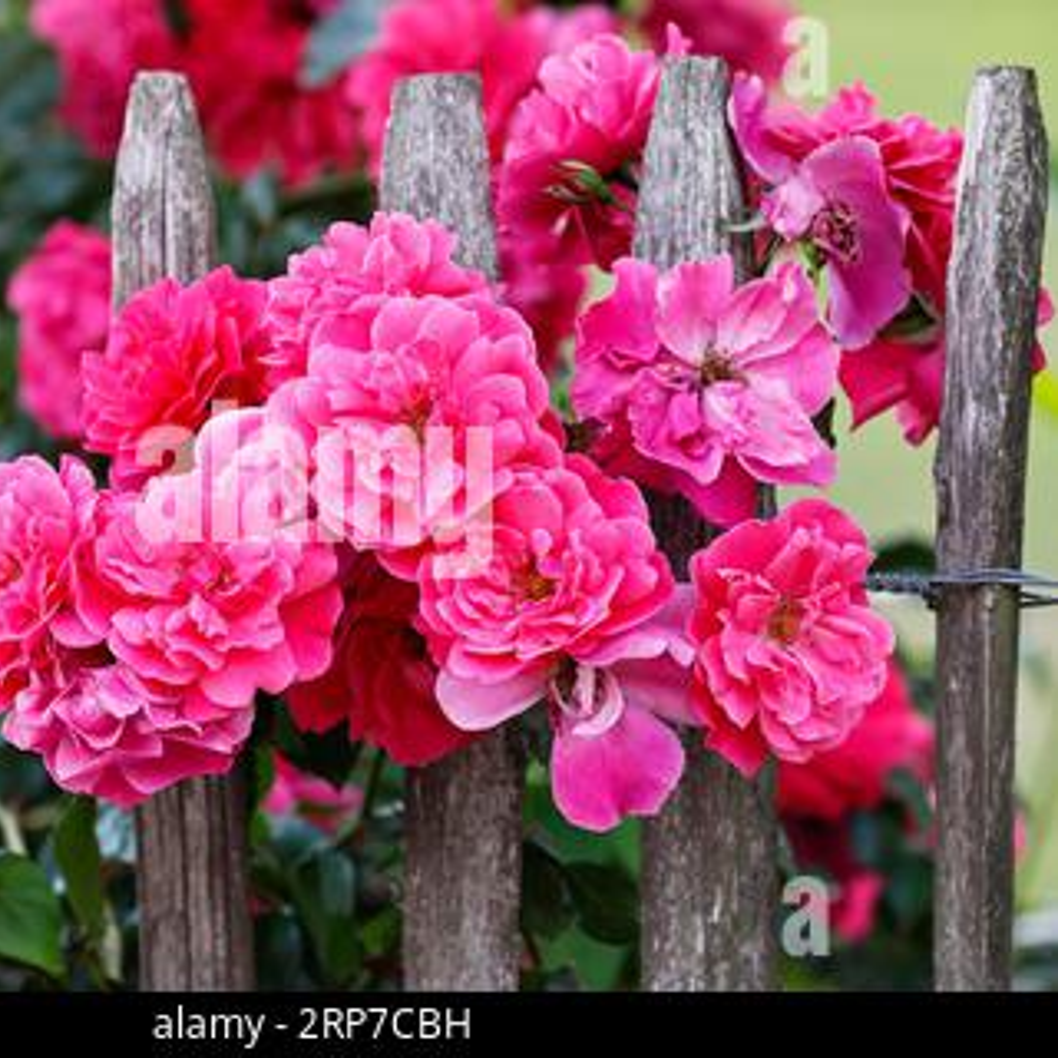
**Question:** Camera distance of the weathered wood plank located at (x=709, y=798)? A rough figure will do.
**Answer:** I'd say 1.2 metres.

